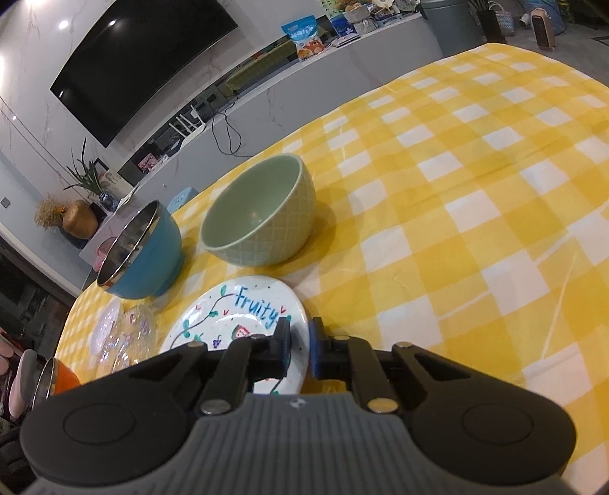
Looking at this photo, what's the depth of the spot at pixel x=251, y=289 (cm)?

18.9cm

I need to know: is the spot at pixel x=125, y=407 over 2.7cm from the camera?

yes

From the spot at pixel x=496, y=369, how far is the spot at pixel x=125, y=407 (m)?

0.138m

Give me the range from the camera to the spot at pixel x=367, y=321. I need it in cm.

15.3cm

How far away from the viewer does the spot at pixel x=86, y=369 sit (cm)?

33.5cm

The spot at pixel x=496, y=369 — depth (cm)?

9.8cm

